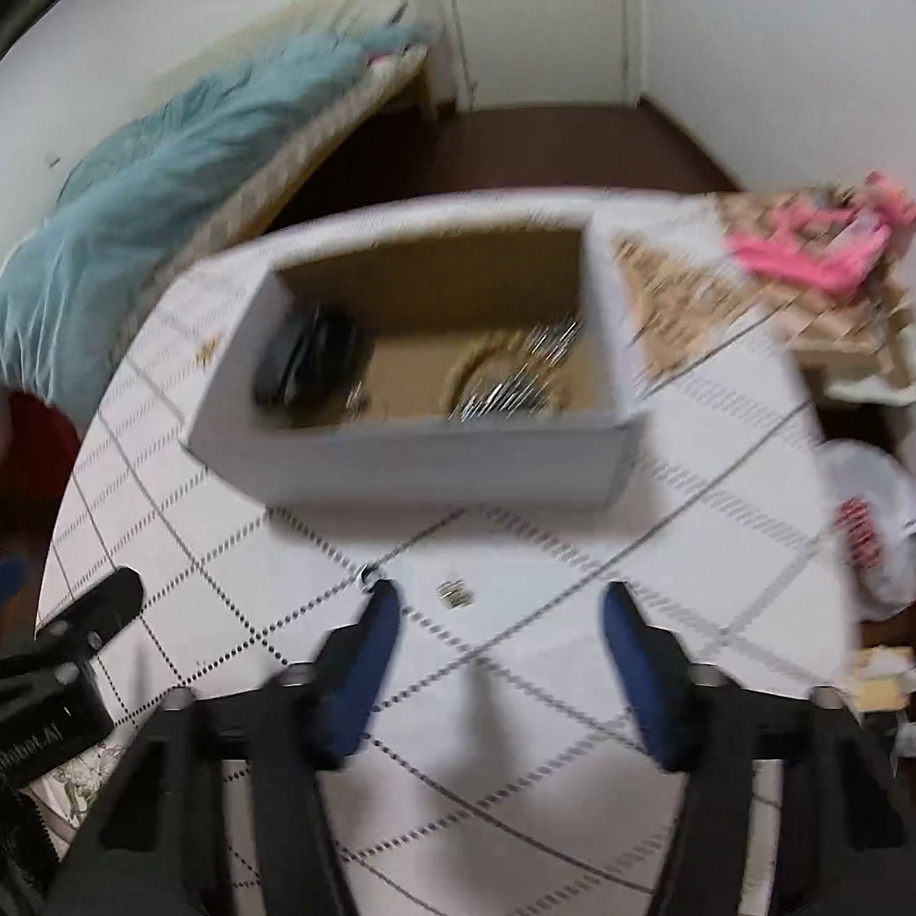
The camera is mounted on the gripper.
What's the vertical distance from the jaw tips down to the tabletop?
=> 2.0 inches
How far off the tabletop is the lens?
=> 7.1 inches
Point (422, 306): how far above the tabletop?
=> 0.9 inches
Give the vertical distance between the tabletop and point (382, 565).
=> 0.0 inches
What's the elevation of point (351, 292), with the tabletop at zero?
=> 1.5 inches
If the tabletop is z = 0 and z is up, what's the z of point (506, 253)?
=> 2.1 inches
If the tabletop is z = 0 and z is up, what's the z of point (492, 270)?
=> 1.6 inches
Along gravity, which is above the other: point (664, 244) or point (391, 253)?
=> Point (391, 253)
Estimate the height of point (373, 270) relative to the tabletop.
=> 2.0 inches
